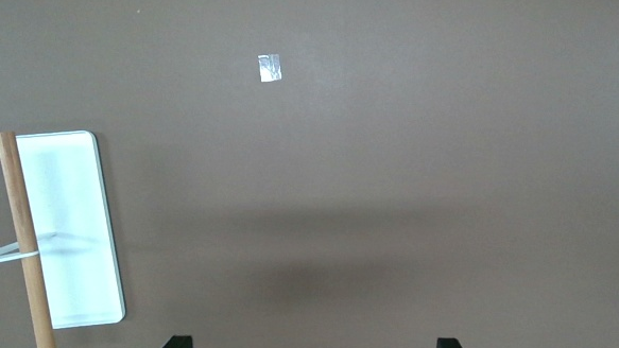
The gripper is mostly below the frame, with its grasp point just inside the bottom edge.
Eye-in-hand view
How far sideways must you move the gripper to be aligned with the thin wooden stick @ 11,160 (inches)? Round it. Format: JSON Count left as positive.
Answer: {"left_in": 12}
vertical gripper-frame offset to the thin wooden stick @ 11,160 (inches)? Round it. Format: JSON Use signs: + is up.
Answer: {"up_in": 3}
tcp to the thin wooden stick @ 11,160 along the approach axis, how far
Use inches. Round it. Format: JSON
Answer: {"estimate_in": 9}
